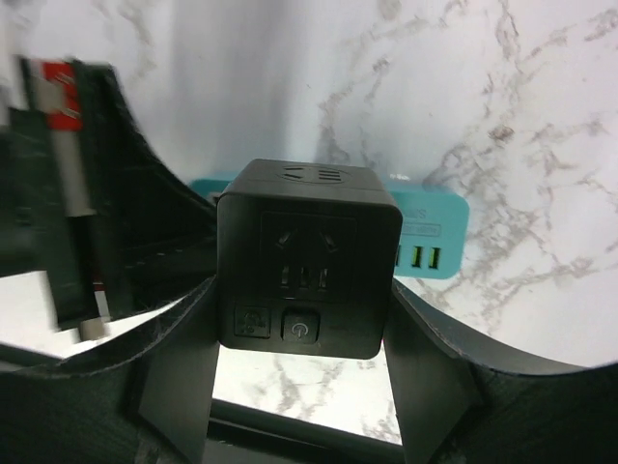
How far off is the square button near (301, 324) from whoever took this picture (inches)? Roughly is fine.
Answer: 5 inches
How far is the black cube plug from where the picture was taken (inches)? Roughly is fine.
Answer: 5 inches
